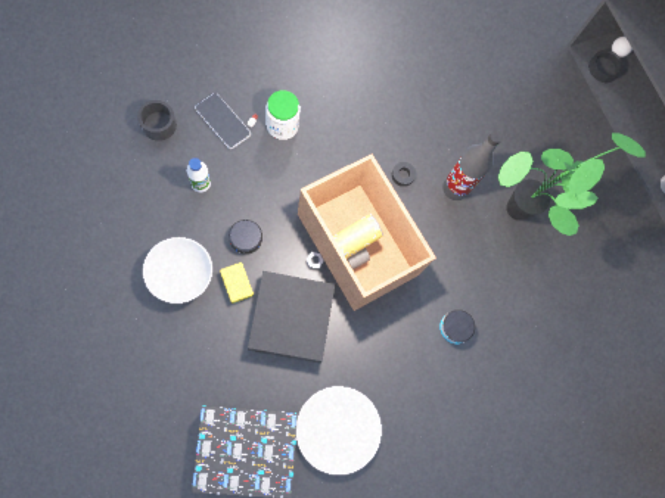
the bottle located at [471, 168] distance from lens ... 1.46 metres
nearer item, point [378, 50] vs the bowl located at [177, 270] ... the bowl located at [177, 270]
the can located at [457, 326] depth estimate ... 1.50 metres
